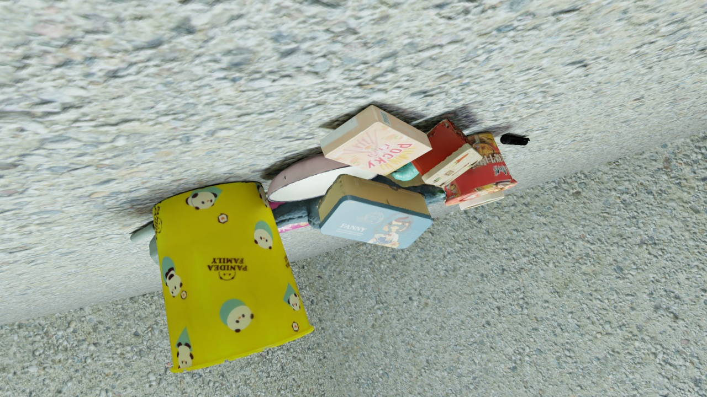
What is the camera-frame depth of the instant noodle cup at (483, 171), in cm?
96.4
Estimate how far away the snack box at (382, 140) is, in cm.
66.8
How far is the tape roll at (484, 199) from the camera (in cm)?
97.5
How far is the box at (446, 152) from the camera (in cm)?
80.3
